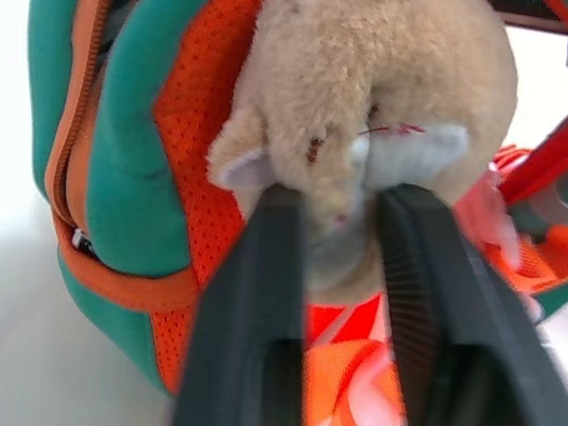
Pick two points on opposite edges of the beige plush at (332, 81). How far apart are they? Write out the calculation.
Physical span: about 5.4 cm
Edge pixels: (262, 11), (453, 202)
Span in the image = sqrt((453 - 262)^2 + (202 - 11)^2) = 270 px
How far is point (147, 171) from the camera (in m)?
0.108
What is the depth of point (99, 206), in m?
0.113
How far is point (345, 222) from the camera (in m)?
0.092
